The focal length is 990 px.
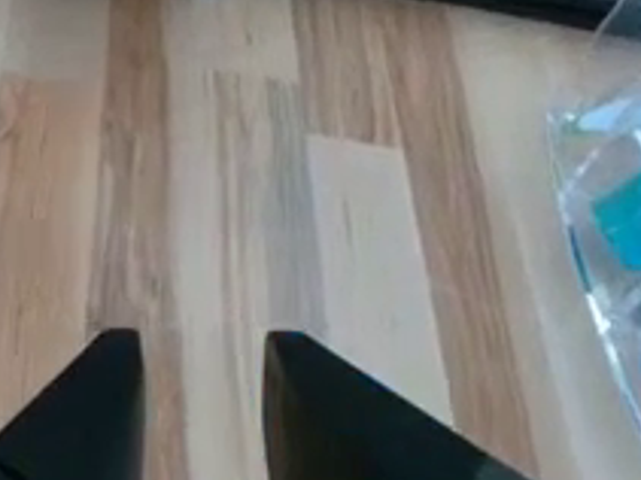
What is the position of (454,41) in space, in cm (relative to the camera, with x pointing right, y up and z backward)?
(6.2, 9.7, -49.9)

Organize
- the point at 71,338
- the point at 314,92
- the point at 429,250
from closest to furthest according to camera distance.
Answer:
the point at 71,338 < the point at 429,250 < the point at 314,92

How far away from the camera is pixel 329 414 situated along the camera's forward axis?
3.31 inches

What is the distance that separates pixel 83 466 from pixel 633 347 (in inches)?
14.39

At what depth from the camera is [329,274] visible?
0.38 m

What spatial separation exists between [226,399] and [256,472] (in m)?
0.03

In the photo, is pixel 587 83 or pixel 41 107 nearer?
pixel 41 107

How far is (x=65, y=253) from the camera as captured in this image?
1.135ft

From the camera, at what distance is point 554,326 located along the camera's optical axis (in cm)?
40.9

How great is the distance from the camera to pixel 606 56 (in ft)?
1.56

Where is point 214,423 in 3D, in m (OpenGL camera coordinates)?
(-0.036, -0.061, -0.328)

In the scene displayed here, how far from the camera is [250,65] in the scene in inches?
17.28

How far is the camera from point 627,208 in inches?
16.60

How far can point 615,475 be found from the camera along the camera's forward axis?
0.38 meters

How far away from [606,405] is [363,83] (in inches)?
6.64

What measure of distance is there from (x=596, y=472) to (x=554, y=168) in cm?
14.6

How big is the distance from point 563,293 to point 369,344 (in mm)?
94

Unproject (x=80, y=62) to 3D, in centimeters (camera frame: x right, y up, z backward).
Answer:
(-10.1, 7.5, -40.5)

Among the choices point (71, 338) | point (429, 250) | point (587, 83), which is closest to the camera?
point (71, 338)

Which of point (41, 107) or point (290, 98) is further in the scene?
point (290, 98)

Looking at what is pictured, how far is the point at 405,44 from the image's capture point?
1.591ft

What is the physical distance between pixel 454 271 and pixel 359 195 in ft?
0.15

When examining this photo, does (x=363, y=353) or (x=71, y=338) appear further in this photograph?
(x=363, y=353)
